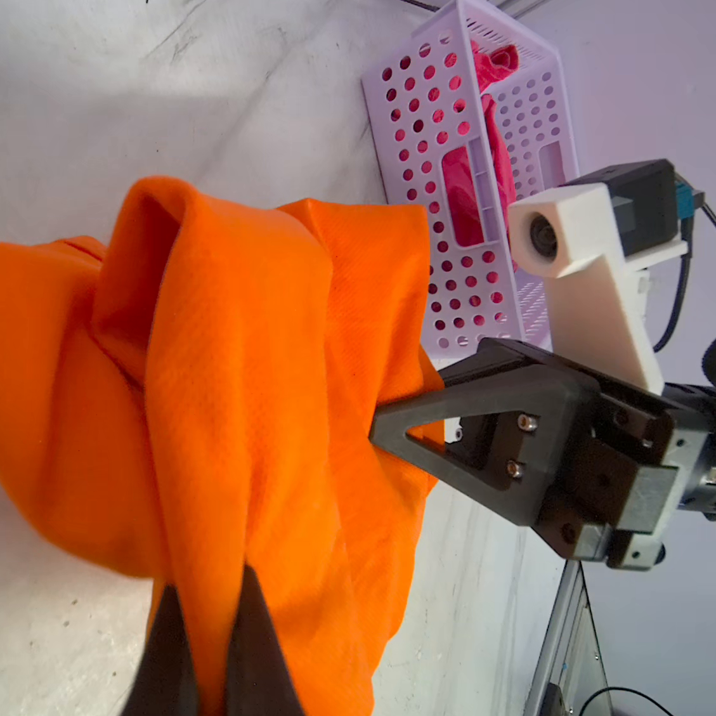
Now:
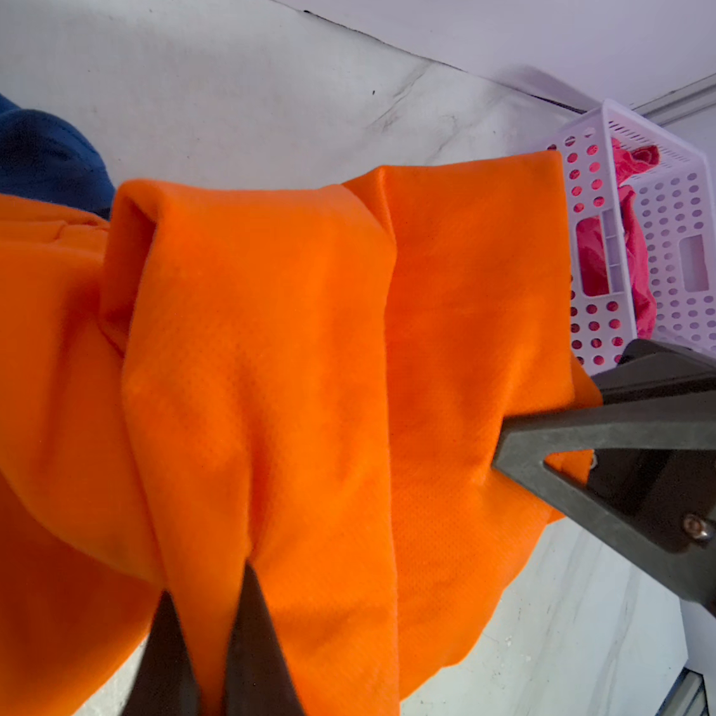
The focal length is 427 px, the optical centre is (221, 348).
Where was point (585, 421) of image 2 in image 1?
moved
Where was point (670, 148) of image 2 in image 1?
[526, 45]
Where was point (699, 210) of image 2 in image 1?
[554, 114]
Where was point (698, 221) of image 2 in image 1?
[555, 127]
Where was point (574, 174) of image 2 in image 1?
[434, 93]
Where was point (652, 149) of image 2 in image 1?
[511, 50]
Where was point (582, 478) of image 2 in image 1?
moved
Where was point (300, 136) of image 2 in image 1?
[14, 87]
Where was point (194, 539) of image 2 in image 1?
moved
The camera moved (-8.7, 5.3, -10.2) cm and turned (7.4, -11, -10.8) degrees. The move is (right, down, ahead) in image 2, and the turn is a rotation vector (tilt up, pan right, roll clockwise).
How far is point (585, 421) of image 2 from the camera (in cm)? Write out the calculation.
In image 1: it moved, so can't triangulate
Estimated depth ≈ 13.7 cm
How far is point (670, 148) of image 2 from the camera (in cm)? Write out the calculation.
In image 1: (526, 45)
Lens distortion: small, but non-square pixels can throw off triangulation
Estimated depth ≈ 49.1 cm
